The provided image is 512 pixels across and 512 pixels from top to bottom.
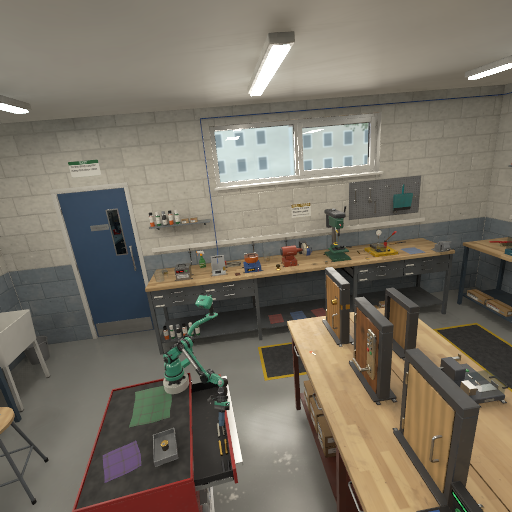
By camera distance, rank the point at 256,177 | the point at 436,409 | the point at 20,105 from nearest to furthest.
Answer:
the point at 436,409 < the point at 20,105 < the point at 256,177

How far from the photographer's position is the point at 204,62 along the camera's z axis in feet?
6.329

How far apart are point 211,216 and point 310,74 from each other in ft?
6.619

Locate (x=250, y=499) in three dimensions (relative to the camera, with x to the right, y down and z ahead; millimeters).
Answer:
(-37, 1654, 2057)

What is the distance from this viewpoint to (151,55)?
1.724 metres

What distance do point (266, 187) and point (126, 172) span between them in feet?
5.622

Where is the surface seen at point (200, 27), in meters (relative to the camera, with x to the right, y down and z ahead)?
(-0.261, -1.075, 1.424)

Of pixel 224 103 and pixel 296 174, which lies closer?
pixel 224 103

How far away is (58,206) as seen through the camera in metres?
3.657

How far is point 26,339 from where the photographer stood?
10.391 ft

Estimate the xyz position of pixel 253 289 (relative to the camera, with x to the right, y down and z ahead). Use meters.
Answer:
(-0.030, 0.400, 3.611)

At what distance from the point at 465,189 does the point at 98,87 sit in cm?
453.5

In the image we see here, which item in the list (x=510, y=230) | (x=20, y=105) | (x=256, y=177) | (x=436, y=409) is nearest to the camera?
(x=436, y=409)

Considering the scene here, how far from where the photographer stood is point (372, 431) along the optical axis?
145.7 centimetres

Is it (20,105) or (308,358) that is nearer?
(308,358)

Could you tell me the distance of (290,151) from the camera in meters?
5.479

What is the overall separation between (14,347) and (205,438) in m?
2.557

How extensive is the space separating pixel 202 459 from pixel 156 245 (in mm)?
2923

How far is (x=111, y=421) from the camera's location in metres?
1.578

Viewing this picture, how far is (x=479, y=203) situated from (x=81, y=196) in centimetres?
531.5

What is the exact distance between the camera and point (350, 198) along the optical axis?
4.029m

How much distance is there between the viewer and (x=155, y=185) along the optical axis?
146.58 inches

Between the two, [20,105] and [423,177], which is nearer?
[20,105]
